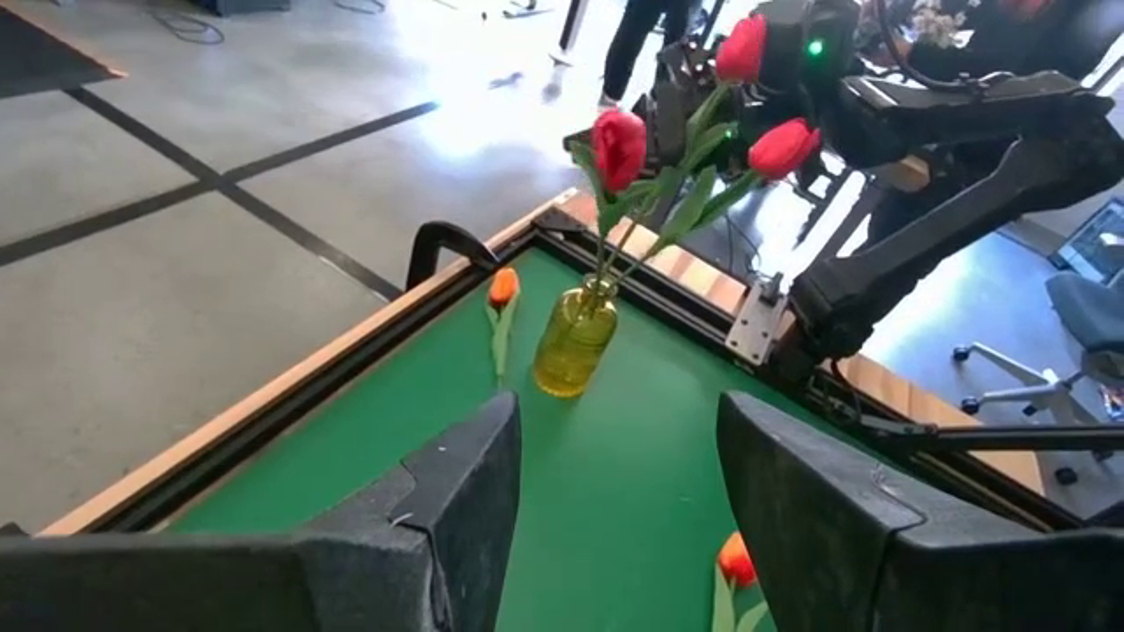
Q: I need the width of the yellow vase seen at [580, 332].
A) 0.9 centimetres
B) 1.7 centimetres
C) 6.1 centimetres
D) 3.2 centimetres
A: C)
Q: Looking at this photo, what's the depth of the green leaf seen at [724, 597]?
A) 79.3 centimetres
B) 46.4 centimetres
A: B)
